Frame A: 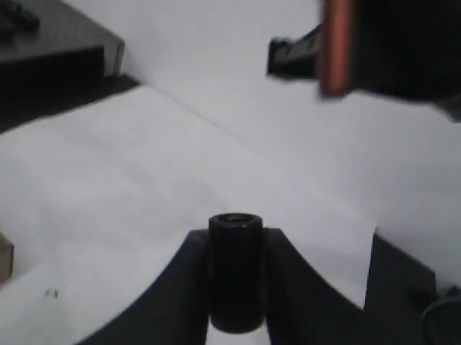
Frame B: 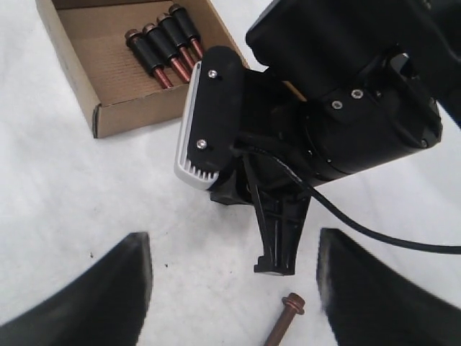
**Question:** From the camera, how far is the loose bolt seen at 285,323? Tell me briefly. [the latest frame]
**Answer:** Somewhere near 11.2 inches.

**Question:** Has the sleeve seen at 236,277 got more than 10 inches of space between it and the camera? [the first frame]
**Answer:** no

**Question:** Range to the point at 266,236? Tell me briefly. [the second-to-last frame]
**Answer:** Around 4.2 inches.

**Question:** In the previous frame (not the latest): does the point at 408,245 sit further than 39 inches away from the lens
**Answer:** no

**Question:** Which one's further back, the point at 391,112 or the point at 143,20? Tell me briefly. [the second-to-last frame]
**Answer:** The point at 143,20 is further.

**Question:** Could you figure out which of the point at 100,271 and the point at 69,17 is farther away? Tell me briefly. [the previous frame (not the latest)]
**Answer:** The point at 69,17, I'd say.

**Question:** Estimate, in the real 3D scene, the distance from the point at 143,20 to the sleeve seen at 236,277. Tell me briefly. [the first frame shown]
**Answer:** They're about 28.8 inches apart.

